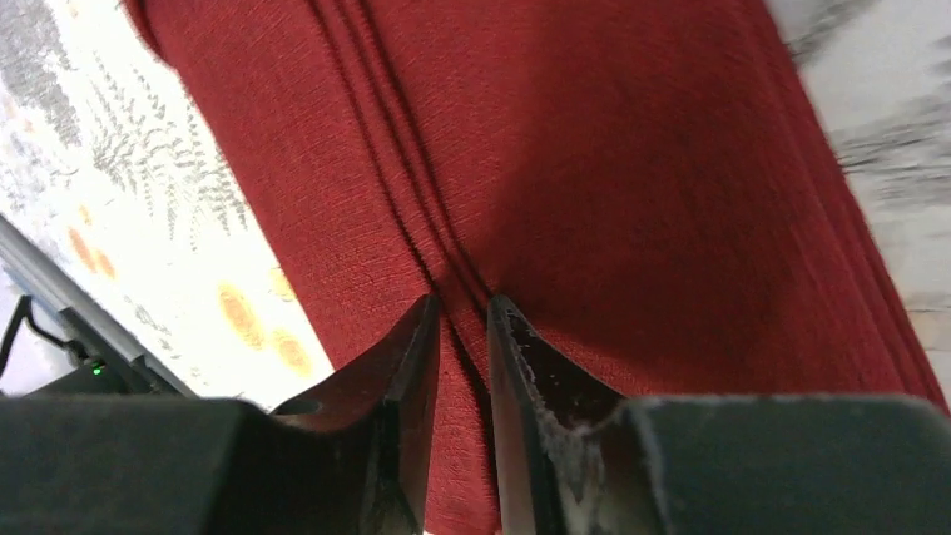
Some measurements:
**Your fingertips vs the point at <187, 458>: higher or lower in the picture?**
higher

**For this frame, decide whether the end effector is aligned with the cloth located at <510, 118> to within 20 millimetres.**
no

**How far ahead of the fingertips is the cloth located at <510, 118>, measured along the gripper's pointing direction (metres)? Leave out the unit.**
0.015

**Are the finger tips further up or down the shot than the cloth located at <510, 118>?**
down

